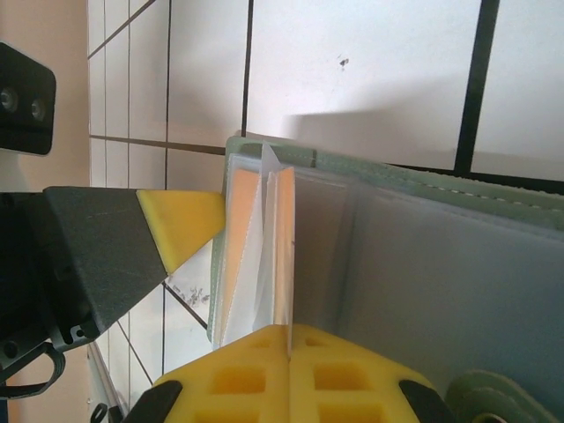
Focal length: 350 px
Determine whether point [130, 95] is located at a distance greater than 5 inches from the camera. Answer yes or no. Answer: yes
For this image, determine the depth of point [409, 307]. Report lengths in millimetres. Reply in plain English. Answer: Point [409, 307] is at a depth of 94 millimetres.
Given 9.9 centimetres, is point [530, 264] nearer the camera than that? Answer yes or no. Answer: yes
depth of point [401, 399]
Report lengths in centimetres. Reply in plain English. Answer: The distance between the lens and point [401, 399] is 5.7 centimetres.
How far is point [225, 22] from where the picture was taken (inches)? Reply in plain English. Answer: Point [225, 22] lies at roughly 6.5 inches from the camera.
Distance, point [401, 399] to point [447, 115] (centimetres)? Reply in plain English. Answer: The segment joining point [401, 399] and point [447, 115] has a length of 6.4 centimetres.
